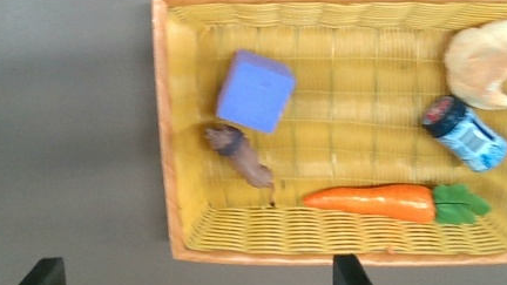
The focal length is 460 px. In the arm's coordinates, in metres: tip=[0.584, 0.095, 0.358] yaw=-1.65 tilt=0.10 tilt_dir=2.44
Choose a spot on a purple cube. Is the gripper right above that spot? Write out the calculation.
Purple cube: at (258, 86)
Spot straight below the gripper: (235, 98)
Error right in the image ≈ 0.024 m
Error up in the image ≈ 0.012 m
Image right, in the arm's axes = (cos(yaw), sin(yaw)) = (cos(-1.65), sin(-1.65)) = (-0.079, -0.997)
Image up, in the arm's axes = (-sin(yaw), cos(yaw)) = (0.997, -0.079)
Move = error right × image right + error up × image up = 0.024 × (-0.079, -0.997) + 0.012 × (0.997, -0.079) = (0.010, -0.025) m
Goal = tip + move = (0.584, 0.095) + (0.010, -0.025) = (0.594, 0.070) m
Distance to move = √(0.010² + (-0.025)²) = 0.027 m
Lined up (within 0.02 m)? 0.027 ≥ 0.02, so no
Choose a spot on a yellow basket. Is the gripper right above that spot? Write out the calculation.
Yellow basket: at (363, 51)
Spot straight below the gripper: (235, 98)
Error right in the image ≈ 0.139 m
Error up in the image ≈ 0.039 m
Image right, in the arm's axes = (cos(yaw), sin(yaw)) = (cos(-1.65), sin(-1.65)) = (-0.079, -0.997)
Image up, in the arm's axes = (-sin(yaw), cos(yaw)) = (0.997, -0.079)
Move = error right × image right + error up × image up = 0.139 × (-0.079, -0.997) + 0.039 × (0.997, -0.079) = (0.028, -0.142) m
Goal = tip + move = (0.584, 0.095) + (0.028, -0.142) = (0.612, -0.047) m
Distance to move = √(0.028² + (-0.142)²) = 0.145 m
Lined up (within 0.02 m)? 0.145 ≥ 0.02, so no
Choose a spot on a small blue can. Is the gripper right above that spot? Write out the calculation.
Small blue can: at (454, 124)
Spot straight below the gripper: (235, 98)
Error right in the image ≈ 0.228 m
Error up in the image ≈ -0.035 m
Image right, in the arm's axes = (cos(yaw), sin(yaw)) = (cos(-1.65), sin(-1.65)) = (-0.079, -0.997)
Image up, in the arm's axes = (-sin(yaw), cos(yaw)) = (0.997, -0.079)
Move = error right × image right + error up × image up = 0.228 × (-0.079, -0.997) + (-0.035) × (0.997, -0.079) = (-0.053, -0.225) m
Goal = tip + move = (0.584, 0.095) + (-0.053, -0.225) = (0.531, -0.130) m
Distance to move = √((-0.053)² + (-0.225)²) = 0.231 m
Lined up (within 0.02 m)? 0.231 ≥ 0.02, so no
